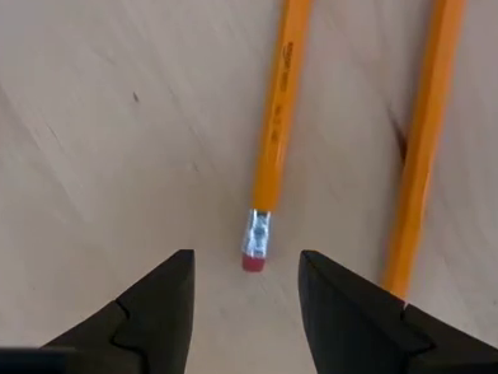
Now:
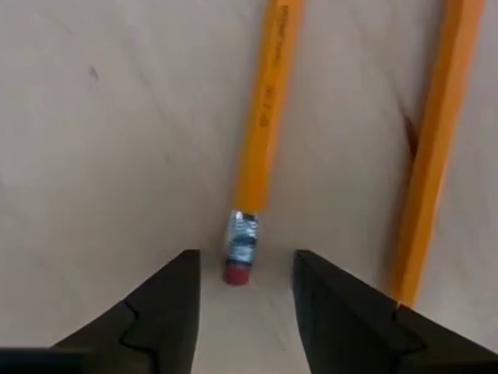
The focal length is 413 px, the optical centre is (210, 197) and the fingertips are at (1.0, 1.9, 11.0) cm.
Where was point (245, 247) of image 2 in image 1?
[260, 239]
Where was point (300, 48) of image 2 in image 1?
[304, 75]
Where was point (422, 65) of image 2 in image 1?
[409, 83]
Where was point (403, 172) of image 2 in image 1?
[394, 173]
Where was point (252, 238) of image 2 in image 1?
[265, 232]
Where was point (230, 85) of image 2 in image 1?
[246, 106]
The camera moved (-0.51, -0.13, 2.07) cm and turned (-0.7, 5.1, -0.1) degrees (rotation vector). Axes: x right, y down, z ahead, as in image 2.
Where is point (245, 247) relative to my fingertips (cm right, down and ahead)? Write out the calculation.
Same point in image 1: (260, 239)
Lens distortion: small
Without the rotation = (260, 239) rotated by (0.7, -5.1, 0.1) degrees = (223, 234)
Shift in x = 223 - 245 = -22 px
Pixels from centre = 223 - 210 = 13 px
Depth = (focal length × move right - pixels from centre × move ahead) / shift = (413 × (-0.51) - 13 × 2.07) / (-22) = (-210.63 - 26.91) / (-22) = -237.54 / (-22) = 10.8 cm
Right of the camera = (x - centre x) × depth / focal length = (245 - 210) × 10.8 / 413 = 0.9 cm
Down from the camera = (y - centre y) × depth / focal length = (247 - 197) × 10.8 / 413 = 1.3 cm
From the fingertips = (right, down, depth) - fingertips = (0.9, 1.3, 10.8) - (1.0, 1.9, 11.0) = (-0.1, -0.6, -0.2) cm
If I closed now, would that point be between the fingertips? yes
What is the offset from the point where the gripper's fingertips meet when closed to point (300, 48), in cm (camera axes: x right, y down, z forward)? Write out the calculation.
Same point in image 1: (304, 75)
Lens distortion: small
Without the rotation = (304, 75) rotated by (0.7, -5.1, 0.1) degrees = (266, 72)
Shift in x = 266 - 300 = -34 px
Pixels from centre = 266 - 210 = 56 px
Depth = (focal length × move right - pixels from centre × move ahead) / shift = (413 × (-0.51) - 56 × 2.07) / (-34) = (-210.63 - 115.92) / (-34) = -326.55 / (-34) = 9.6 cm
Right of the camera = (x - centre x) × depth / focal length = (300 - 210) × 9.6 / 413 = 2.1 cm
Down from the camera = (y - centre y) × depth / focal length = (48 - 197) × 9.6 / 413 = -3.5 cm
From the fingertips = (right, down, depth) - fingertips = (2.1, -3.5, 9.6) - (1.0, 1.9, 11.0) = (1.1, -5.4, -1.4) cm
If I closed now, would that point be between the fingertips? no
